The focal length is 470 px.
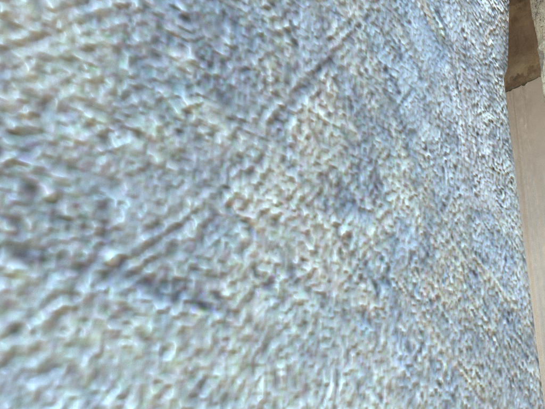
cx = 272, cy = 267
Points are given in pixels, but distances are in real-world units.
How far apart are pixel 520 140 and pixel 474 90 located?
13.1 m

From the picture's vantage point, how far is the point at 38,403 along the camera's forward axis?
0.20m

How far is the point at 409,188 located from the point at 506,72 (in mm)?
14539

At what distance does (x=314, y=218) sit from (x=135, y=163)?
132 mm

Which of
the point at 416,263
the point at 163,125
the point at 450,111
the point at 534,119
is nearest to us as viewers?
the point at 163,125

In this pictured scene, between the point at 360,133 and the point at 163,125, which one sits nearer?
the point at 163,125

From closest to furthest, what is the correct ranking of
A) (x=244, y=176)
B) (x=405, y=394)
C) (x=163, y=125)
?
(x=163, y=125), (x=244, y=176), (x=405, y=394)

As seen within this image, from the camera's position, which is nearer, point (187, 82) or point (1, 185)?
point (1, 185)

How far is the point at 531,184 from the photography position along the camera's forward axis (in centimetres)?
1147

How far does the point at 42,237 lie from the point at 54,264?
0.01 meters

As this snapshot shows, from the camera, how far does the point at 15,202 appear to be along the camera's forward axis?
21 cm

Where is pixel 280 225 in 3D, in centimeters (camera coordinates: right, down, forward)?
(1, -3, 31)

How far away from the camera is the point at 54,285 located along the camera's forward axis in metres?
0.21

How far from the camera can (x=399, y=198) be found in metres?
0.40

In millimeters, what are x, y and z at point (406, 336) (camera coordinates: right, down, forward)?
(107, 55, 373)

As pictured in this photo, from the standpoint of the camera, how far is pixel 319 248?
1.07 ft

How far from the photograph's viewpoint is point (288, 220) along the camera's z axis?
31 cm

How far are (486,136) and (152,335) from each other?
1.53 ft

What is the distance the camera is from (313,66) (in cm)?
36

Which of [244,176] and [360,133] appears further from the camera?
[360,133]

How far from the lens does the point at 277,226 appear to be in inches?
12.0

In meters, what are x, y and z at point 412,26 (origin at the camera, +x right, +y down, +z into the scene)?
(0.14, -0.24, 0.47)

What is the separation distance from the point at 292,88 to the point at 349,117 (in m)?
0.06
